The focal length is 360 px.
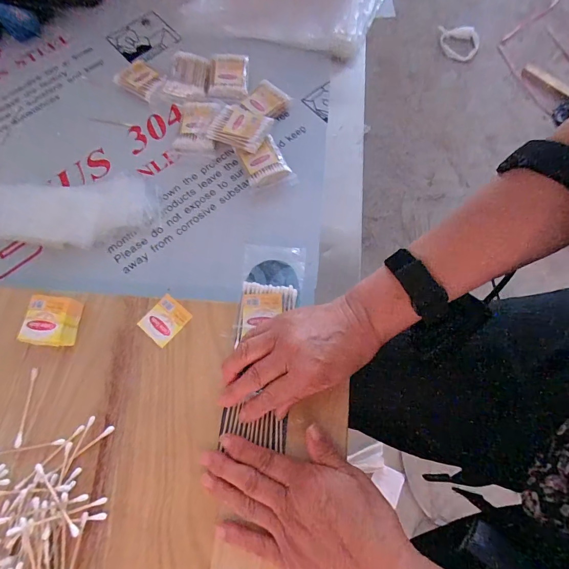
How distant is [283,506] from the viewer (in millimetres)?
279

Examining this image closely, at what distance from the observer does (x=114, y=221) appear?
45.4 cm

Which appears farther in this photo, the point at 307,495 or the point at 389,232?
the point at 389,232

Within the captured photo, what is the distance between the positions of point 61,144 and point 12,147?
0.06 metres

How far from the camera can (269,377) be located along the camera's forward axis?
0.30 m

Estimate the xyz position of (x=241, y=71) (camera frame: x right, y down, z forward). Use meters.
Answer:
(-0.063, -0.316, 0.534)

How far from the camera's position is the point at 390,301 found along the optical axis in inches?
11.73

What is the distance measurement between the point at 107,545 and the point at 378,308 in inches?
11.70

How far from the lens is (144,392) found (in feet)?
1.12

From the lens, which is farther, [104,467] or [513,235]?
[104,467]

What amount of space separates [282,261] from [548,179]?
235 millimetres

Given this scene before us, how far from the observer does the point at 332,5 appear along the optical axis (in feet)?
2.20

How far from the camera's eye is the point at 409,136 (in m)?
1.07

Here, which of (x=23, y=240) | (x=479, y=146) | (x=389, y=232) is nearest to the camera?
(x=23, y=240)

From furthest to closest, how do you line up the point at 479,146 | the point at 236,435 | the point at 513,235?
the point at 479,146 → the point at 236,435 → the point at 513,235

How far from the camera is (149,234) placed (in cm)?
46.3

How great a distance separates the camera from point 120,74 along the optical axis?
1.793 feet

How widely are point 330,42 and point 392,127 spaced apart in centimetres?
63.2

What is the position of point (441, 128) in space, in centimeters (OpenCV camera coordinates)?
(48.1, -47.8, 110.6)

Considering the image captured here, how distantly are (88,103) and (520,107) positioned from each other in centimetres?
134.9

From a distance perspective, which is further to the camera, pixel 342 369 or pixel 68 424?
pixel 68 424

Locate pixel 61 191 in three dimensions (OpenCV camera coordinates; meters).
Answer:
(-0.292, -0.122, 0.472)

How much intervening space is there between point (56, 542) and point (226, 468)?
0.15m
